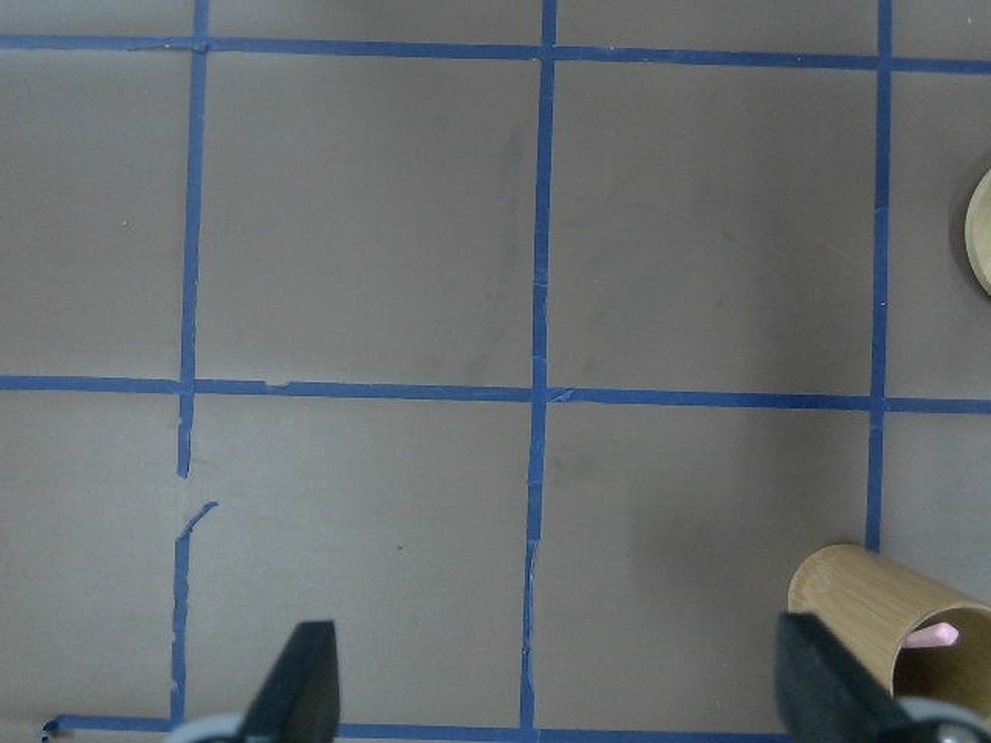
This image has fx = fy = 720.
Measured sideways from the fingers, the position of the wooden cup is 20.5 cm right.
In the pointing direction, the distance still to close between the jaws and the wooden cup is 25.1 cm.
